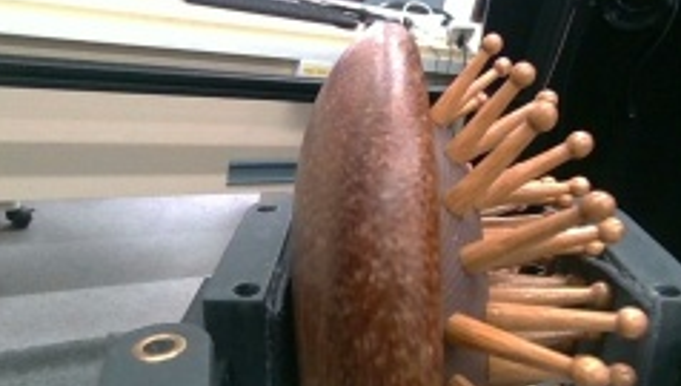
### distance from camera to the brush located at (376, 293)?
roughly 0.07 m

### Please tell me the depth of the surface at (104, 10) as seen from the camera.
roughly 1.21 m

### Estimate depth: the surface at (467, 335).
roughly 0.08 m

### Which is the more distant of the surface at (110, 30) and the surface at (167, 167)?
the surface at (167, 167)

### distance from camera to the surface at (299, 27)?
roughly 1.47 m

